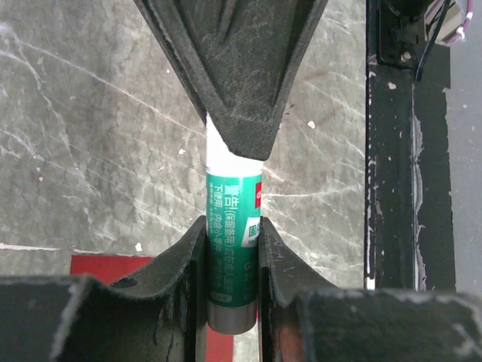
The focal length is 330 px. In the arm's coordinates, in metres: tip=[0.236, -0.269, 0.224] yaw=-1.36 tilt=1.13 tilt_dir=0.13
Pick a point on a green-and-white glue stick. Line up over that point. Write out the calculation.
Green-and-white glue stick: pixel (234, 173)
Going straight down, the gripper lands at: (237, 221)
Error right in the picture ≈ -0.007 m
Error up in the picture ≈ 0.010 m
Picture right, in the arm's axes = (cos(yaw), sin(yaw)) = (cos(-1.36), sin(-1.36)) = (0.209, -0.978)
Picture up, in the arm's axes = (-sin(yaw), cos(yaw)) = (0.978, 0.209)
Move = error right × picture right + error up × picture up = -0.007 × (0.209, -0.978) + 0.010 × (0.978, 0.209) = (0.008, 0.009) m
Goal = tip + move = (0.236, -0.269) + (0.008, 0.009) = (0.244, -0.260) m
Length of the move = √(0.008² + 0.009²) = 0.012 m
Already lined up (within 0.02 m)? 0.012 < 0.02, so yes
